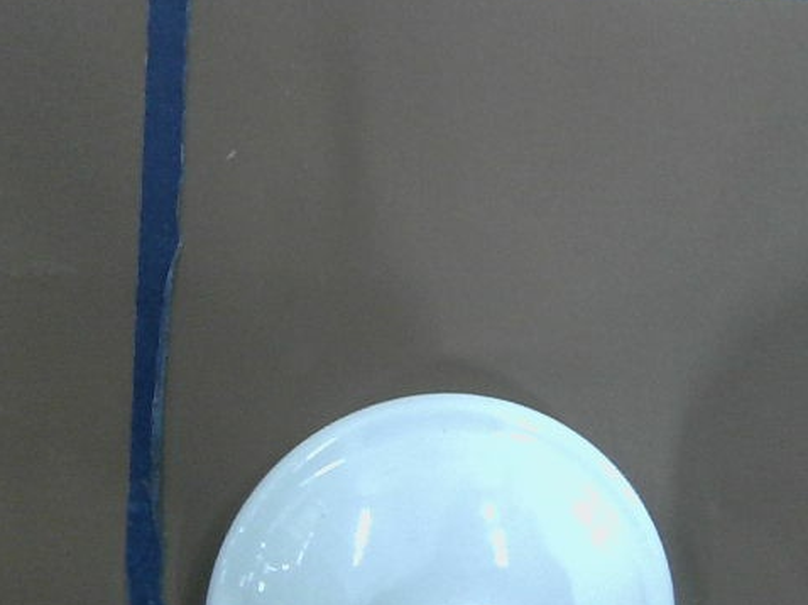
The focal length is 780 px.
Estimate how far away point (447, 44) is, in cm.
19.1
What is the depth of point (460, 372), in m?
0.194
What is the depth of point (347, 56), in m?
0.190
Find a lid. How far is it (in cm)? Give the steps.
Location: (447, 521)
Edges: (234, 523), (653, 523)
Size in the image = 653 - 234 = 419 px
True size ≈ 10.1 cm
Depth = focal length * true size / size in the image = 780 * 10.1 / 419 = 18.8 cm
